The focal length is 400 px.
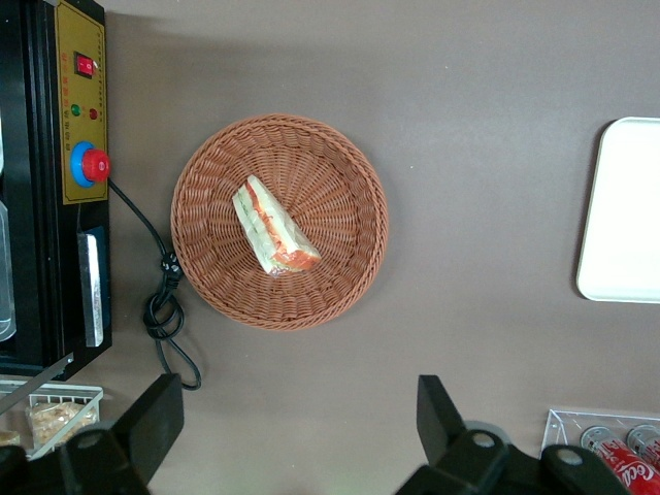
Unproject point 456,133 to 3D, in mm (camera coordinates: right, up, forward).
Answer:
(175, 169, 563)

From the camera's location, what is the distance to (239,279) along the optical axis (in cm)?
59.4

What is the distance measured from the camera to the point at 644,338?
61.8 cm

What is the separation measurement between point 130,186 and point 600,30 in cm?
68.8

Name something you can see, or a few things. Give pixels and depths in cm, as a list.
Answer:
- basket (341, 175): 56.1 cm
- sandwich (273, 229): 48.8 cm

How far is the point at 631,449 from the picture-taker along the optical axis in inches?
25.37

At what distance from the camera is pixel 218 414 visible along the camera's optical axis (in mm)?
655

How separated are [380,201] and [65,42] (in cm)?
41.1

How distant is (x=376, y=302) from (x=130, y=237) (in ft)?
1.261

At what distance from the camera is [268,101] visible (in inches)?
22.00

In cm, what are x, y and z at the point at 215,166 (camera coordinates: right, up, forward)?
(-16.1, 11.8, 54.7)

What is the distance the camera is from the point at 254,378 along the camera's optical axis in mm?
642

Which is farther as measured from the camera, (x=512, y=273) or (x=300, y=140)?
(x=512, y=273)

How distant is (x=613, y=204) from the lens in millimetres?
576

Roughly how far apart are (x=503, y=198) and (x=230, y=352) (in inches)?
18.78

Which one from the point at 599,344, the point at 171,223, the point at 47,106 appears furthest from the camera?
the point at 599,344

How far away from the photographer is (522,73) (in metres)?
0.547

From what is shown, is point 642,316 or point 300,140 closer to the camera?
point 300,140
